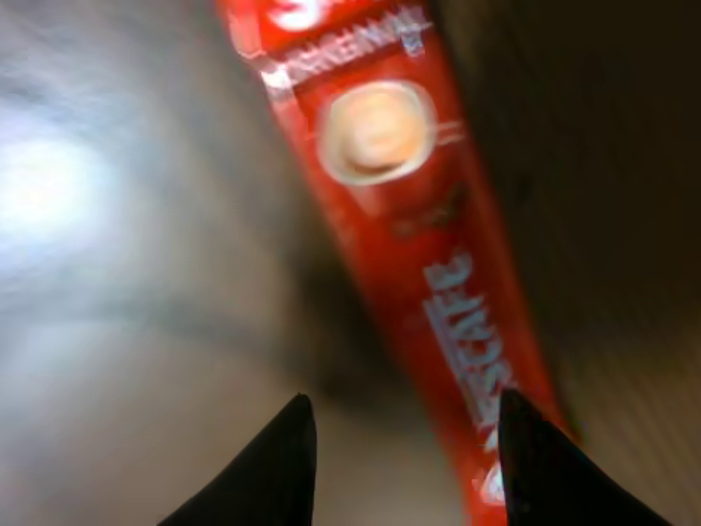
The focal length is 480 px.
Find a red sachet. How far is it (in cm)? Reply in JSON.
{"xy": [402, 219], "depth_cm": 8.7}
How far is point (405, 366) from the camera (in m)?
0.109
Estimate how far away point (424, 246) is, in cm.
8.9
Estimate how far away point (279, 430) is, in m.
0.077
